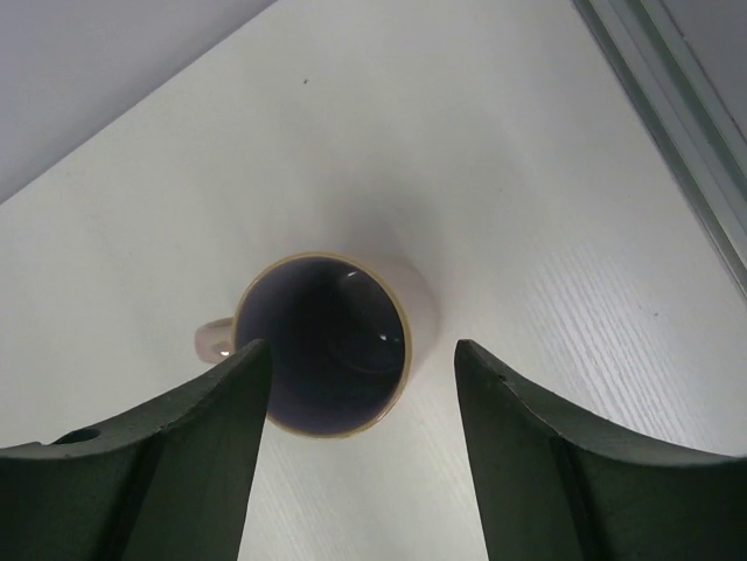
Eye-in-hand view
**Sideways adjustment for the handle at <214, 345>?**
81 millimetres left.

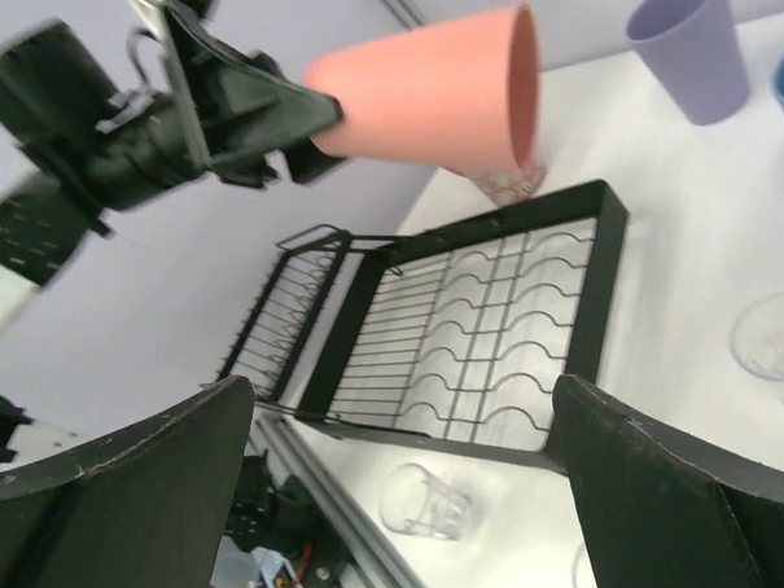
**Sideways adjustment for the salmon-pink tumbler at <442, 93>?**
19 millimetres right.

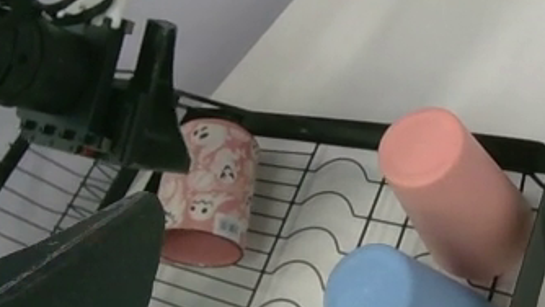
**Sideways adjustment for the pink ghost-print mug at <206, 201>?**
135 millimetres left.

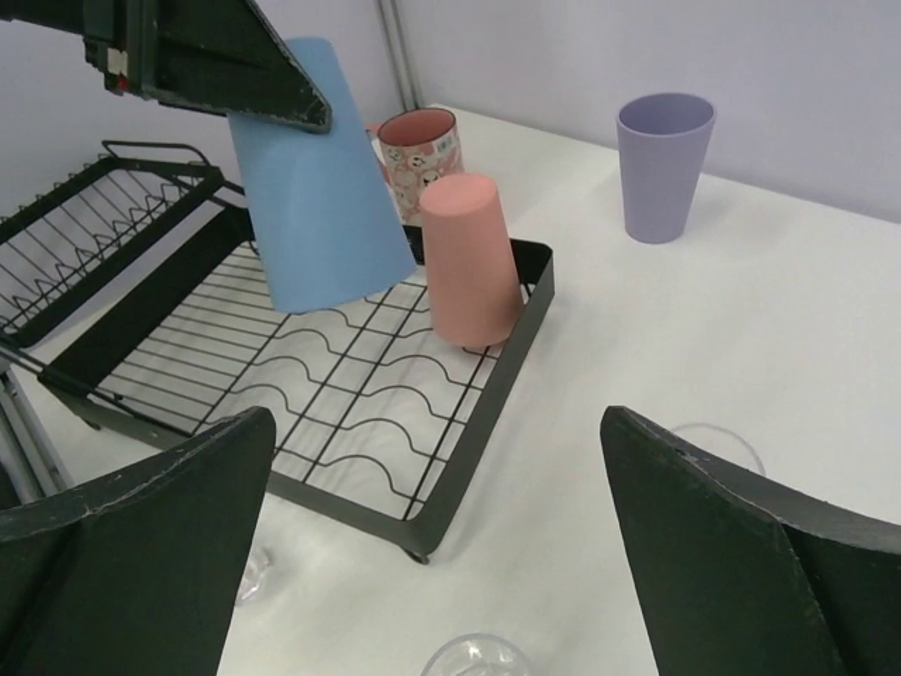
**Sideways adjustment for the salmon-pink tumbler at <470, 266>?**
20 millimetres right.

